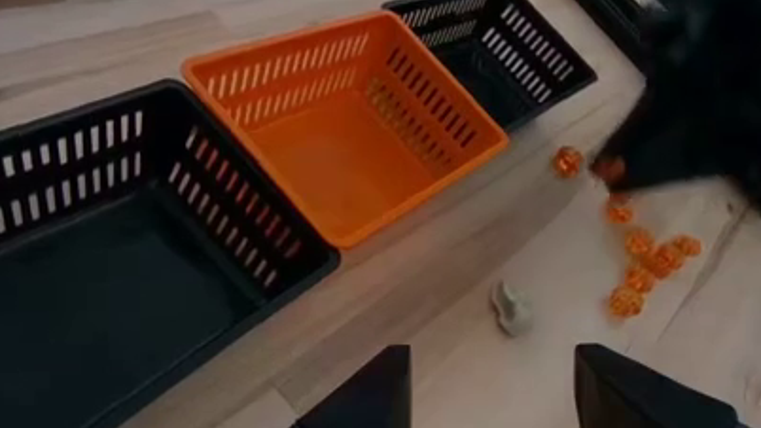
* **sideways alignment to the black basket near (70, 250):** left: 7 inches
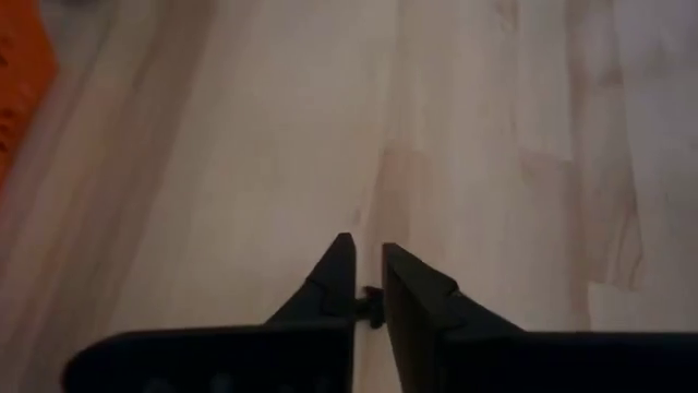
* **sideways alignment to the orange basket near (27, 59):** left: 6 inches
